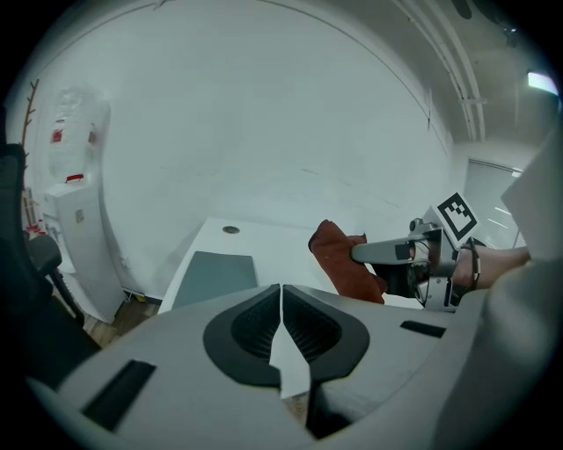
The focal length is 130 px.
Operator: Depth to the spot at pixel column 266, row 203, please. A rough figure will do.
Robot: 27 inches
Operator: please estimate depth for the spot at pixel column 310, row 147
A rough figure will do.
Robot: 25 inches
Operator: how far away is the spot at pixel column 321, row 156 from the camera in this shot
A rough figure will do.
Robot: 26 inches
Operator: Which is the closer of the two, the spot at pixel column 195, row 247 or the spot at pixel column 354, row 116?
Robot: The spot at pixel column 195, row 247
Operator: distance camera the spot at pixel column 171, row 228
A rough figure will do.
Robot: 23 inches
